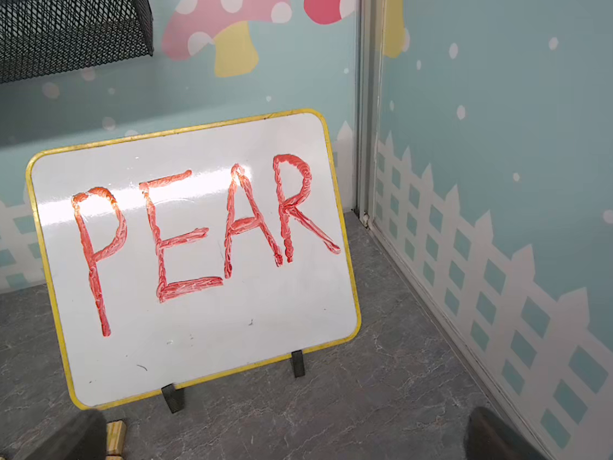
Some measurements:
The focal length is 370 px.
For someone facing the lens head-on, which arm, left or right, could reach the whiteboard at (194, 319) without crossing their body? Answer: right
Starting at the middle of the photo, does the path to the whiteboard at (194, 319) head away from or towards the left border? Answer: towards
